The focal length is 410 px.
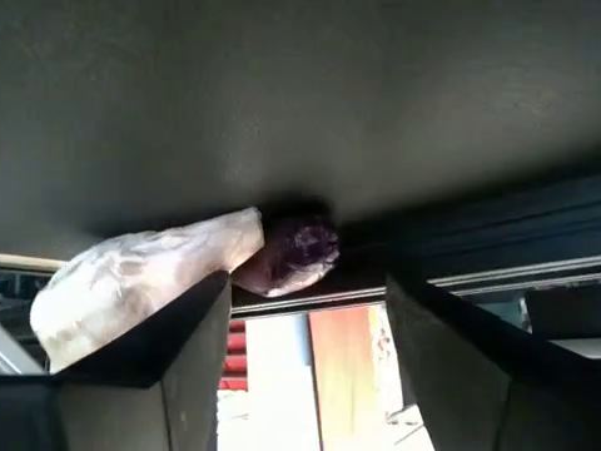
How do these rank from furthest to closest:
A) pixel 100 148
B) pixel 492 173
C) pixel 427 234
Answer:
pixel 427 234 → pixel 492 173 → pixel 100 148

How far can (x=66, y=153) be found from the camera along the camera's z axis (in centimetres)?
8.6

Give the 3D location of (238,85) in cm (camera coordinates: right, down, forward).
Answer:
(-1.1, -2.4, 7.0)

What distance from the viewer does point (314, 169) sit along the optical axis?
0.337 feet

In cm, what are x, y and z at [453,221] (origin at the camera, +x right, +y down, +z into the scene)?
(5.1, -0.1, 13.8)

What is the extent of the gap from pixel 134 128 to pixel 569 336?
1.648 ft

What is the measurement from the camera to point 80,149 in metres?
0.09

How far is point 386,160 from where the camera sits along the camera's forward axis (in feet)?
0.33

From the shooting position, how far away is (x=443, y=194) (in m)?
0.12

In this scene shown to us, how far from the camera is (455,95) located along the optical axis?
0.250 feet

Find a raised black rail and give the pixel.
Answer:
[507,252]

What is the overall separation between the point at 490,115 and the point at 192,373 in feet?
0.25

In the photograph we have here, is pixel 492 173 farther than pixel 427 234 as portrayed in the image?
No

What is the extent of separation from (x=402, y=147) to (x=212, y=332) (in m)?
0.06

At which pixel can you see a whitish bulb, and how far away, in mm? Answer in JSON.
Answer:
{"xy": [138, 286], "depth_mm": 111}

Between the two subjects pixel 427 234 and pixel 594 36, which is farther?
pixel 427 234

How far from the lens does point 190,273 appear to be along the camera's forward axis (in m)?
0.11

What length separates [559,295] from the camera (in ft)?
1.53
